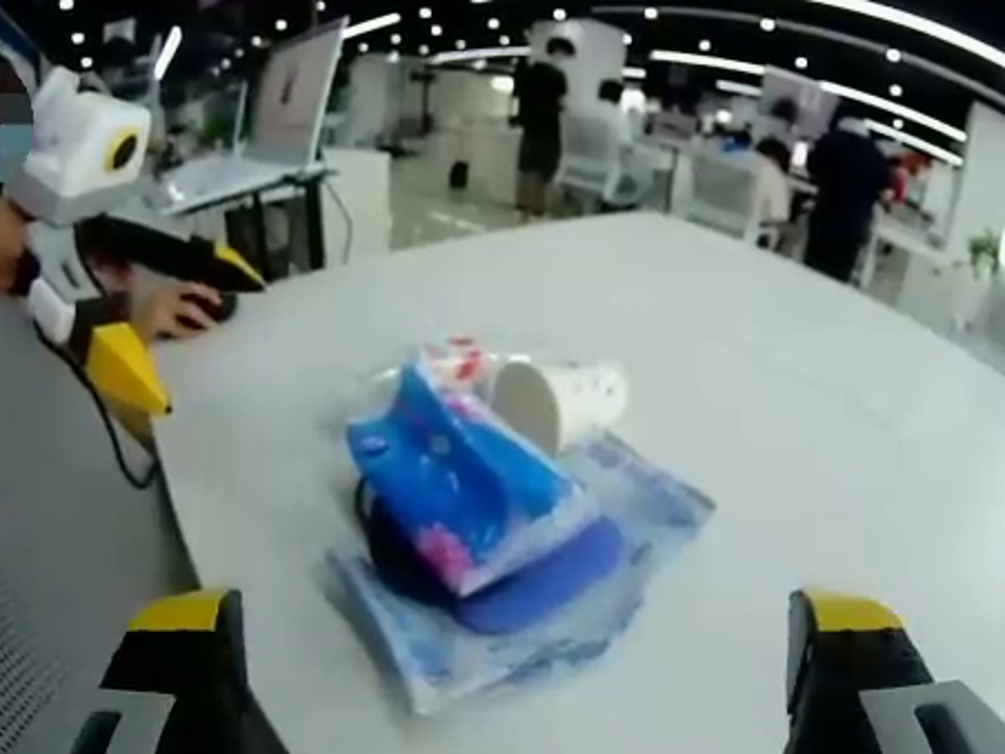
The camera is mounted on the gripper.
[request] Measured side to side, is the white paper cup at (559,405) larger than 100 mm? Answer yes or no.
[reply] no
[request] Please estimate the real-world length of the white paper cup at (559,405), taking its longest visible dimension. Reply in plain English.
[reply] Lengthwise, the white paper cup at (559,405) comes in at around 97 mm.
[request] What's the z-distance of the white paper cup at (559,405) from the camera? Reply in plain English.
[reply] The photo places the white paper cup at (559,405) at a depth of 299 mm.
